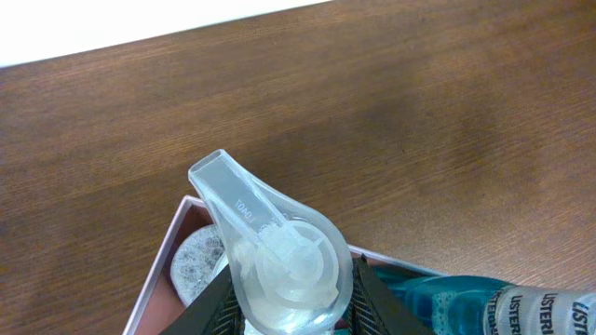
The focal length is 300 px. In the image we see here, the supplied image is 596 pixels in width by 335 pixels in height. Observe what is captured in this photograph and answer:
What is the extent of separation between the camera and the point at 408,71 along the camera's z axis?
334 mm

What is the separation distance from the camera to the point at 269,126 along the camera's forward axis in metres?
0.29

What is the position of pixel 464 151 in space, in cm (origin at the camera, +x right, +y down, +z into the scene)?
(16.8, -1.7, 30.4)

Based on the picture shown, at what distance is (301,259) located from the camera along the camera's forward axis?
0.08 m

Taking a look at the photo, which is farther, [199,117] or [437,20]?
[437,20]

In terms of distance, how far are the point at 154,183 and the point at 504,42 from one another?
0.43m

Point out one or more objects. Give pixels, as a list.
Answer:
- clear-capped bottle [278,256]

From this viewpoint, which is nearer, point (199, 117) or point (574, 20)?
point (199, 117)

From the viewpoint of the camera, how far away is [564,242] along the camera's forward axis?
281 millimetres

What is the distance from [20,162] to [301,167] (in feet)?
0.78

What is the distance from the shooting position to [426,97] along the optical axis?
0.32 metres

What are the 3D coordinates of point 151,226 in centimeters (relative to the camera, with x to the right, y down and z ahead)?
(-12.0, 4.8, 24.5)

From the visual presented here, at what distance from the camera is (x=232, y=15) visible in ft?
1.08

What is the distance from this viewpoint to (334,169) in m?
0.28

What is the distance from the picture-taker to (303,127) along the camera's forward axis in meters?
0.29

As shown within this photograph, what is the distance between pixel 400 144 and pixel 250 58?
178mm

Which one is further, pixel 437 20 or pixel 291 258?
pixel 437 20

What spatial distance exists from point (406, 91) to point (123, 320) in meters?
0.33
